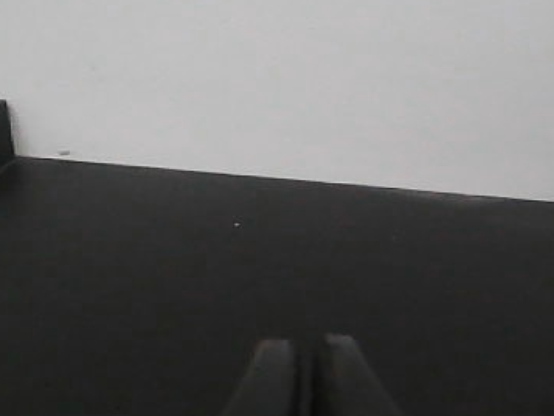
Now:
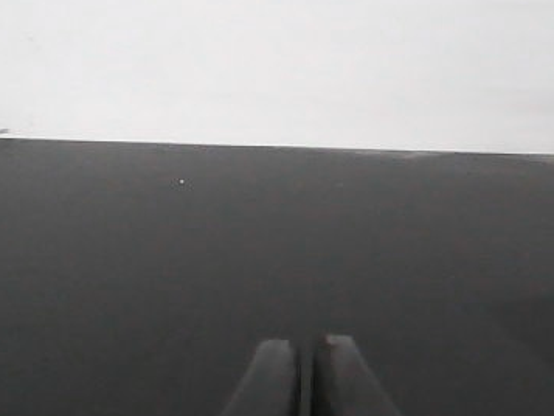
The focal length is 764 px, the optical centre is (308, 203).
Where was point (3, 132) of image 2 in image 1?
[65, 154]
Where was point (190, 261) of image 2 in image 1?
[243, 325]
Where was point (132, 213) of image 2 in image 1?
[188, 261]
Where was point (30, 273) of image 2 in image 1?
[90, 333]
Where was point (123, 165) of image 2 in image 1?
[179, 200]
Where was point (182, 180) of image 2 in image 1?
[236, 223]
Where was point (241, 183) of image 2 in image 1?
[294, 229]
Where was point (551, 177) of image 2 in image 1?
out of view
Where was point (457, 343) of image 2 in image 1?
out of view
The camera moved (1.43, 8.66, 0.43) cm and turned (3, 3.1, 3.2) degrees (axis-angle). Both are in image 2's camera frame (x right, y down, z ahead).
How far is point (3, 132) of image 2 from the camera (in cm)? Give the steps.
In image 1: (65, 154)
Lens distortion: small
With the camera's turn undone = (65, 154) rotated by (-3, -3.1, -3.2) degrees = (18, 209)
Parallax in y = 209 − 132 = 77 px
Pixels from centre = 209 − 203 = 6 px
Depth = (focal length × move down − pixels from centre × move ahead) / parallax = (764 × 8.66 − 6 × 0.43) / 77 = (6616.24 − 2.58) / 77 = 6613.66 / 77 = 85.9 cm
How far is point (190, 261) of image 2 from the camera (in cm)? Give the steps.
In image 1: (243, 325)
Lens distortion: small
With the camera's turn undone = (243, 325) rotated by (-3, -3.1, -3.2) degrees = (208, 372)
Parallax in y = 372 − 261 = 111 px
Pixels from centre = 372 − 203 = 169 px
Depth = (focal length × move down − pixels from centre × move ahead) / parallax = (764 × 8.66 − 169 × 0.43) / 111 = (6616.24 − 72.67) / 111 = 6543.57 / 111 = 59.0 cm
